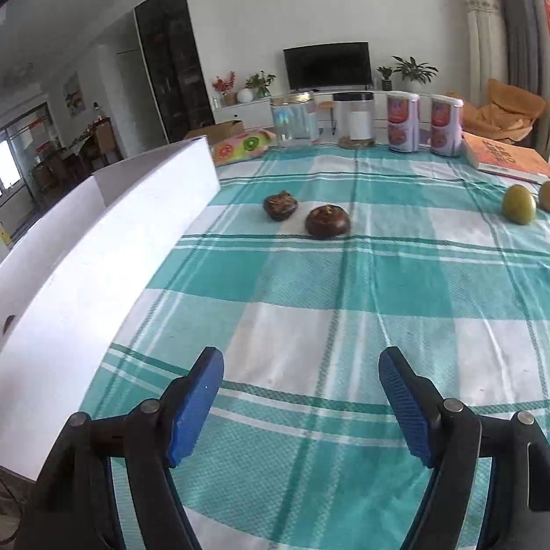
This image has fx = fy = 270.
(1) Relative to the gold lid at column 299, row 97, how far left/right, up/down and forward/back is the dark brown fruit at column 328, row 220, using the camera's directions? Give it in mm.
Solution: 31 mm right, then 289 mm down, then 162 mm back
(2) With the book as reference, answer right or left: where is the gold lid in the image?
Solution: Left
(3) Would the dark brown fruit at column 328, row 220 turn out too wide for fingers spreading to 99 mm?
Solution: Nope
